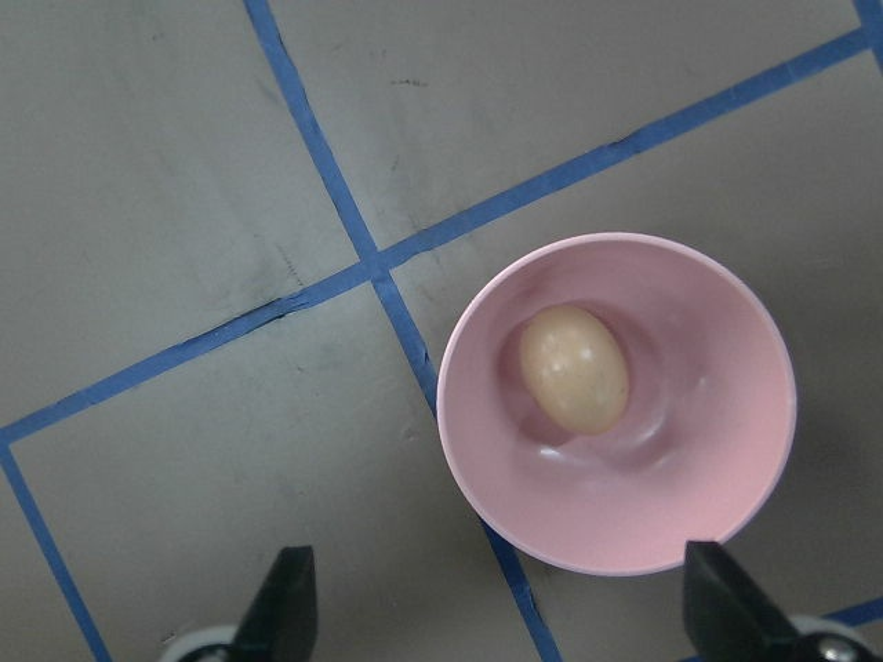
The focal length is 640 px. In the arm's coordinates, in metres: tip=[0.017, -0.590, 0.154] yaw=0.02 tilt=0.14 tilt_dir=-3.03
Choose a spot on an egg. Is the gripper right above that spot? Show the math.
Egg: pixel (574, 371)
Spot straight below the gripper: (513, 421)
Error right in the picture ≈ 0.026 m
Error up in the picture ≈ 0.028 m
Picture right, in the arm's axes = (cos(yaw), sin(yaw)) = (cos(0.02), sin(0.02)) = (1.000, 0.020)
Picture up, in the arm's axes = (-sin(yaw), cos(yaw)) = (-0.020, 1.000)
Move = error right · picture right + error up · picture up = 0.026 · (1.000, 0.020) + 0.028 · (-0.020, 1.000) = (0.025, 0.029) m
New position = tip + move = (0.017, -0.590) + (0.025, 0.029) = (0.042, -0.561) m
Length of the move = √(0.025² + 0.029²) = 0.038 m
Lined up (within 0.02 m)? 0.038 ≥ 0.02, so no
